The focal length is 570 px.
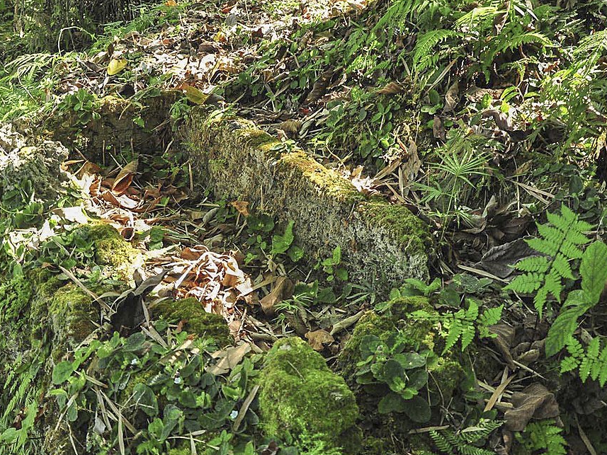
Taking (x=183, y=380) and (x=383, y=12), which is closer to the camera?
(x=183, y=380)

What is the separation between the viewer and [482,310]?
2.13m

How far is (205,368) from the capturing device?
6.28ft

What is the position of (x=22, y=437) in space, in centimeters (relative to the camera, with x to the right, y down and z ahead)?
(-107, 80, 208)

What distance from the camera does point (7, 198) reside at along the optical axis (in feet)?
9.11

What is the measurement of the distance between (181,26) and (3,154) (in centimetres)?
191

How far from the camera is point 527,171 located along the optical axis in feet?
8.22

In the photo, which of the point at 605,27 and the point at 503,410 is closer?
the point at 503,410

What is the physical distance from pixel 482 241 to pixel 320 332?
0.79m

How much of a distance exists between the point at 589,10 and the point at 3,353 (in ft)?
11.2

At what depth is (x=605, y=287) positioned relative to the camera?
2.13 metres

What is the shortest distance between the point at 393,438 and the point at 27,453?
148 cm

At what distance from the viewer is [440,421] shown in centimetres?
189

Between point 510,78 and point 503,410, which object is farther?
point 510,78

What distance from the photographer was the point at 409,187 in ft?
8.95

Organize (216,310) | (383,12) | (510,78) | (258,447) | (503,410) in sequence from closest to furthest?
(258,447), (503,410), (216,310), (510,78), (383,12)

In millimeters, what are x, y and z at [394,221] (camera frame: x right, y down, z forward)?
(385, -27, 2480)

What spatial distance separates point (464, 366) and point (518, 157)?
1.06 metres

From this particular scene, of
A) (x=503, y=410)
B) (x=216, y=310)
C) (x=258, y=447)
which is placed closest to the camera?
(x=258, y=447)

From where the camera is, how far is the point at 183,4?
15.8 feet

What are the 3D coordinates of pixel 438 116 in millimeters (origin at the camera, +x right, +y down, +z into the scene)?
(666, -554, 2905)

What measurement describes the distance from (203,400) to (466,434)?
0.83 meters

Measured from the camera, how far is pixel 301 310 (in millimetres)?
2514
